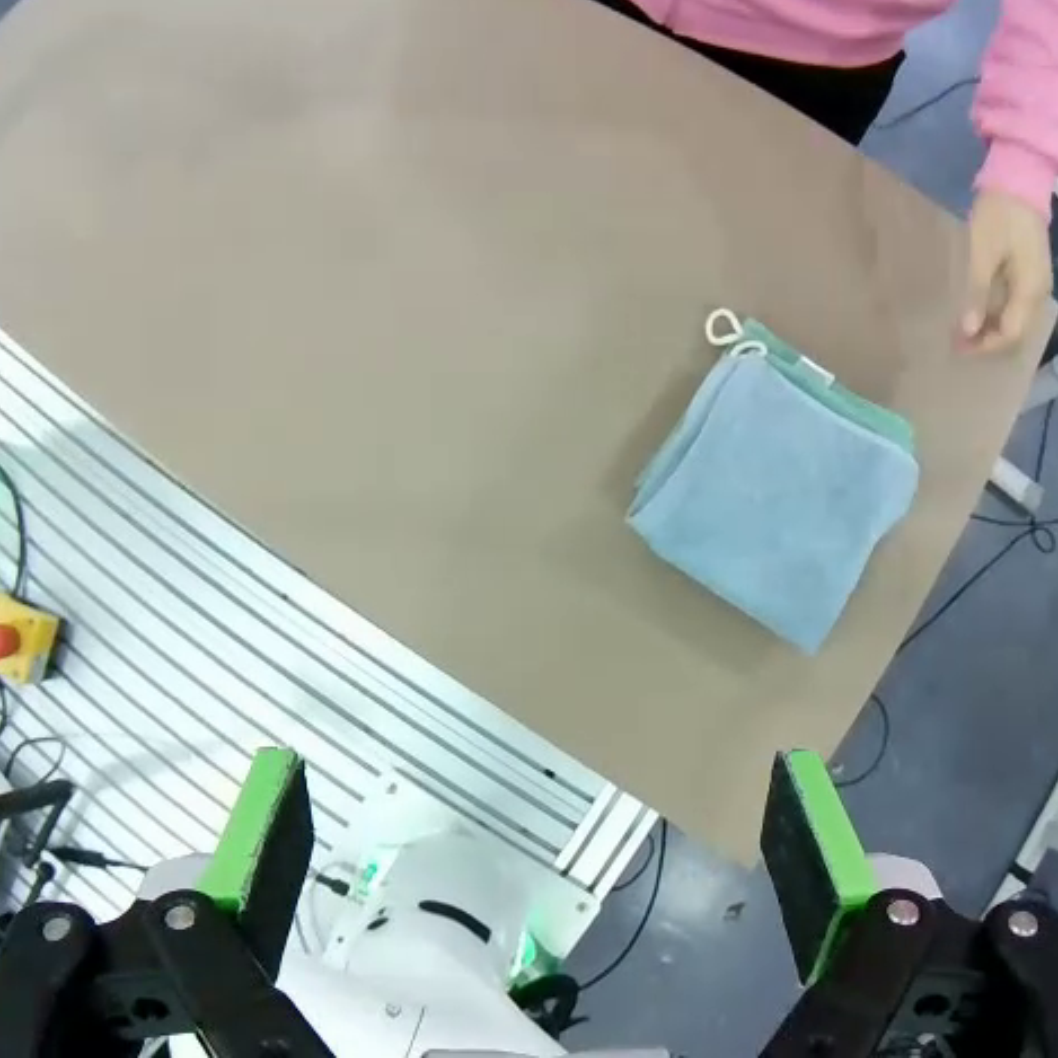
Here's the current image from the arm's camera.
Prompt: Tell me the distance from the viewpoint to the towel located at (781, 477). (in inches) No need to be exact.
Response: 23 inches

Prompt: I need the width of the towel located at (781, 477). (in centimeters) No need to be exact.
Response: 17 centimeters

